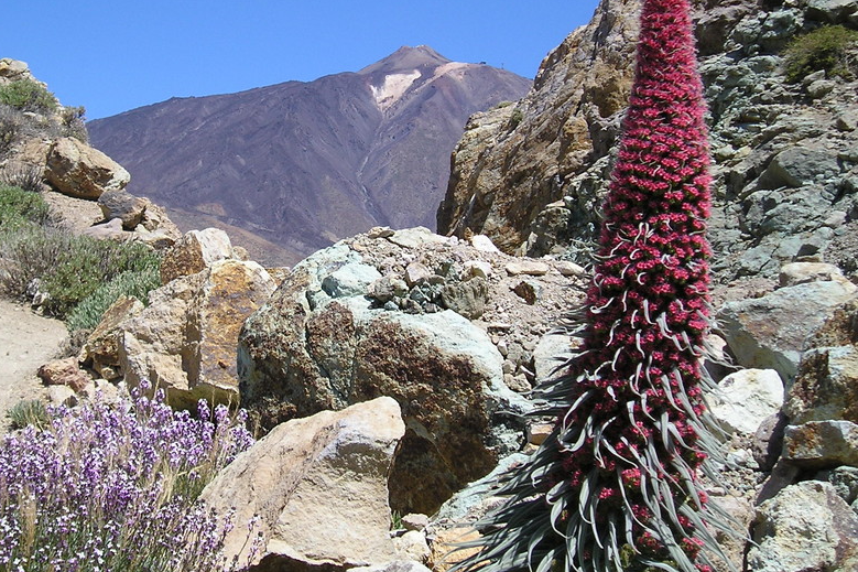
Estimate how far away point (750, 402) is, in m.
3.334
